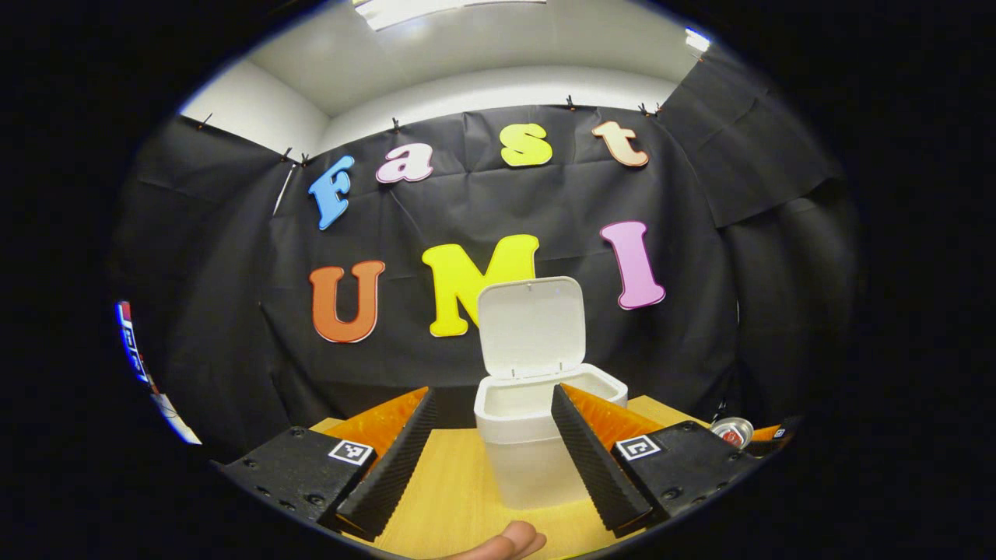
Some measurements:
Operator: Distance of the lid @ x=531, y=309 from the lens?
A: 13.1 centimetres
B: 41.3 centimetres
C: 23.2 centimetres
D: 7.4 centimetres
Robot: B
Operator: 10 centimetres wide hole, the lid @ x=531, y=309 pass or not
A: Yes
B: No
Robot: B
